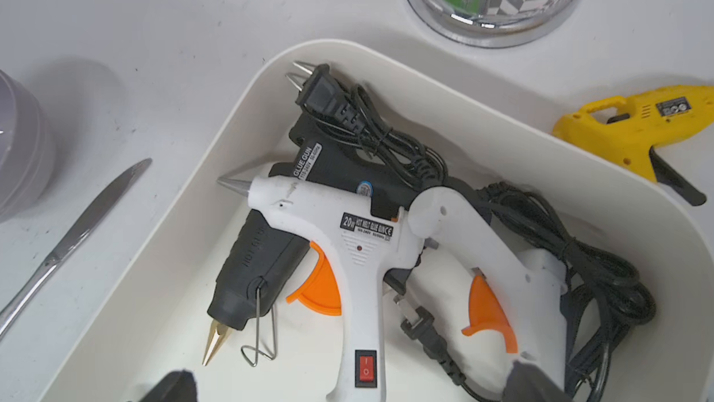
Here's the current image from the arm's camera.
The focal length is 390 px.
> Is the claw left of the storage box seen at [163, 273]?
no
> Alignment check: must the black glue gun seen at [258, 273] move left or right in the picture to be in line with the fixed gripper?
right
